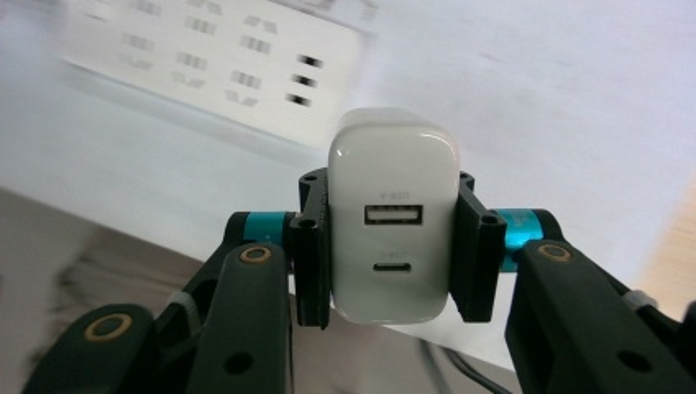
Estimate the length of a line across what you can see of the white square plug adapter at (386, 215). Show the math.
Real size ~ 3.1 cm
Opposite edges: (332, 215), (453, 215)
Size in pixels = 453 - 332 = 121 px
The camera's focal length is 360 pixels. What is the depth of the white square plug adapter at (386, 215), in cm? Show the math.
Distance = focal length * real size / size in pixels = 360 * 3.1 / 121 = 9.2 cm
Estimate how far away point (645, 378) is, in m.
0.046
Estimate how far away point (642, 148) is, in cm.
27.5
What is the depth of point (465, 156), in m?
0.284
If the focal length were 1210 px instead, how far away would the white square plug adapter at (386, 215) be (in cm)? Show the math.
Distance = focal length * real size / size in pixels = 1210 * 3.1 / 121 = 31.0 cm
